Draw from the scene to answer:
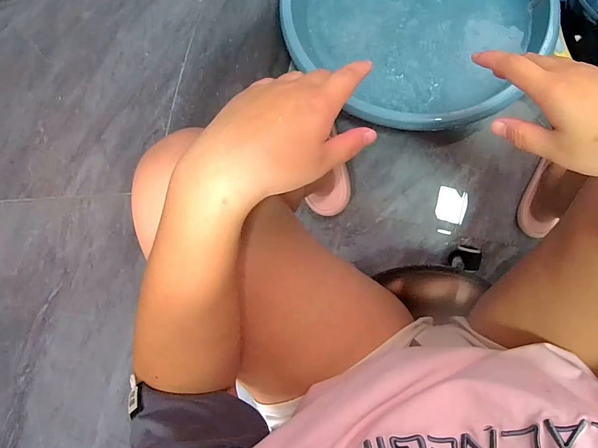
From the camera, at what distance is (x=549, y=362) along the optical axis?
299 mm

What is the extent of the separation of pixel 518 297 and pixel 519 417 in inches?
7.49

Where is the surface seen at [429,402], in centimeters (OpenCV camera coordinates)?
(8.8, 13.4, 26.1)

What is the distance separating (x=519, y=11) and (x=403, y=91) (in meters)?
0.29

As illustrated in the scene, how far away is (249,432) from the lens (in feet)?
0.89

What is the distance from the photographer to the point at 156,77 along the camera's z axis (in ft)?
1.29

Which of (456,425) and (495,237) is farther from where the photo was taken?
(495,237)

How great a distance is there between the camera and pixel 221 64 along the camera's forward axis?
0.52m

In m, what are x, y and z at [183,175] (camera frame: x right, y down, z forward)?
(-0.072, -0.028, 0.237)

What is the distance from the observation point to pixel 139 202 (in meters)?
0.33

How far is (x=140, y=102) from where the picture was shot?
0.38 metres

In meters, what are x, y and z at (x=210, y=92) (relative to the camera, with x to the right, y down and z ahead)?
(-0.127, -0.174, 0.516)

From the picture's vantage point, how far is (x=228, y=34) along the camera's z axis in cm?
50.3

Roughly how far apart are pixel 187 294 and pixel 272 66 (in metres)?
0.52

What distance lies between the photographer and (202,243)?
242 mm

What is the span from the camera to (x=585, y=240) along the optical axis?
292 mm

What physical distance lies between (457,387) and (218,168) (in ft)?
0.74

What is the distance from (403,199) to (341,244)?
15.0cm

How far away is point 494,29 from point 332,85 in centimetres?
52.2
